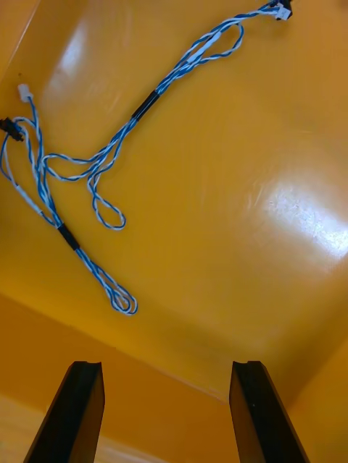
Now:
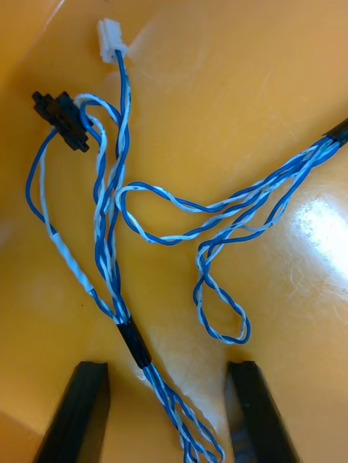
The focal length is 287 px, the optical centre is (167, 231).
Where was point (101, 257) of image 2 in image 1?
[41, 193]
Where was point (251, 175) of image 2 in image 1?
[104, 141]
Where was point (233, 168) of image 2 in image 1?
[95, 139]
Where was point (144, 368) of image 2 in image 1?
[76, 250]
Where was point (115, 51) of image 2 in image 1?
[28, 97]
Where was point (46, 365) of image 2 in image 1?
[26, 261]
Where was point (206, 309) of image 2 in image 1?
[101, 212]
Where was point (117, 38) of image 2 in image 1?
[27, 91]
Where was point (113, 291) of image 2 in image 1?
[52, 210]
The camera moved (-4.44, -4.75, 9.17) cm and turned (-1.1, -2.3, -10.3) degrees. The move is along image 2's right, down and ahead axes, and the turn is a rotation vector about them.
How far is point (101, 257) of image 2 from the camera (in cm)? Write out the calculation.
Same point in image 1: (41, 193)
Lens distortion: small
Corrected for the turn = (41, 193) rotated by (1.1, 2.3, 10.3) degrees = (63, 167)
Disparity in y = 167 - 257 = -90 px
Pixels from centre = 167 - 231 = -64 px
Depth = (focal length * move down - pixels from centre * move ahead) / disparity = (287 * (-4.75) - (-64) * 9.17) / (-90) = (-1363.25 - (-586.88)) / (-90) = -776.37 / (-90) = 8.6 cm
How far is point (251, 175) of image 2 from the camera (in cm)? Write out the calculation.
Same point in image 1: (104, 141)
Lens distortion: small
Corrected for the turn = (104, 141) rotated by (1.1, 2.3, 10.3) degrees = (133, 127)
Disparity in x = 133 - 251 = -118 px
Pixels from centre = 133 - 167 = -34 px
Depth = (focal length * move right - pixels from centre * move ahead) / disparity = (287 * (-4.44) - (-34) * 9.17) / (-118) = (-1274.28 - (-311.78)) / (-118) = -962.5 / (-118) = 8.2 cm
